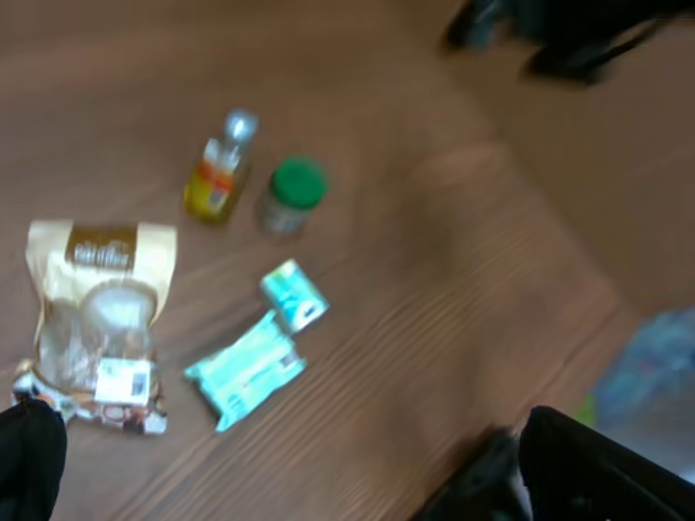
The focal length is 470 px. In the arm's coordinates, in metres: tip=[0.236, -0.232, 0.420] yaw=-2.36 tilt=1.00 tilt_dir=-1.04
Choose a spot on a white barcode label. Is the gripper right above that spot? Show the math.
White barcode label: at (122, 385)
Where the gripper would land: (116, 492)
Offset right in the picture ≈ -0.014 m
Offset up in the picture ≈ 0.091 m
Picture right, in the arm's axes = (cos(yaw), sin(yaw)) = (cos(-2.36), sin(-2.36)) = (-0.710, -0.704)
Picture up, in the arm's axes = (-sin(yaw), cos(yaw)) = (0.704, -0.710)
Move = offset right × picture right + offset up × picture up = -0.014 × (-0.710, -0.704) + 0.091 × (0.704, -0.710) = (0.074, -0.055) m
New position = tip + move = (0.236, -0.232) + (0.074, -0.055) = (0.310, -0.287) m
Length of the move = √(0.074² + (-0.055)²) = 0.092 m
Lined up (within 0.02 m)? 0.092 ≥ 0.02, so no
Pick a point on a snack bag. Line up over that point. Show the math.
Snack bag: at (100, 267)
Where the gripper would land: (116, 492)
Offset right in the picture ≈ -0.055 m
Offset up in the picture ≈ 0.211 m
Picture right, in the arm's axes = (cos(yaw), sin(yaw)) = (cos(-2.36), sin(-2.36)) = (-0.710, -0.704)
Picture up, in the arm's axes = (-sin(yaw), cos(yaw)) = (0.704, -0.710)
Move = offset right × picture right + offset up × picture up = -0.055 × (-0.710, -0.704) + 0.211 × (0.704, -0.710) = (0.188, -0.111) m
New position = tip + move = (0.236, -0.232) + (0.188, -0.111) = (0.424, -0.343) m
Length of the move = √(0.188² + (-0.111)²) = 0.218 m
Lined up already (within 0.02 m)? 0.218 ≥ 0.02, so no
